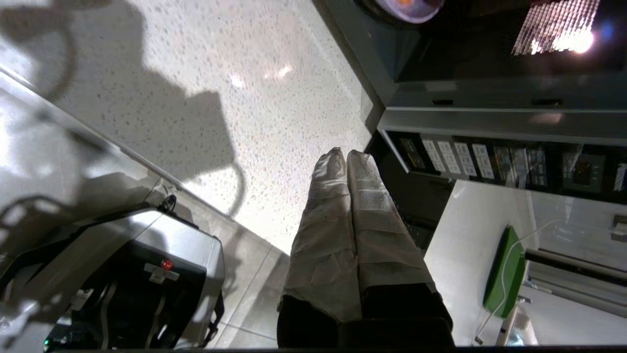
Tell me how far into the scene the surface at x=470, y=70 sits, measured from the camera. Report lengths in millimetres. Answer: 315 mm
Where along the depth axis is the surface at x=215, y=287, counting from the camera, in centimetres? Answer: 104.5 cm
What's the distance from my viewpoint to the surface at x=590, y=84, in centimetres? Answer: 25.1 cm
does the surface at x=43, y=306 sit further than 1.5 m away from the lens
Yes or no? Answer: no
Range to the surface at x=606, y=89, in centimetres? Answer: 24.7 cm
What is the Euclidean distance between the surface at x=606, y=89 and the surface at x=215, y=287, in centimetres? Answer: 105.6 cm
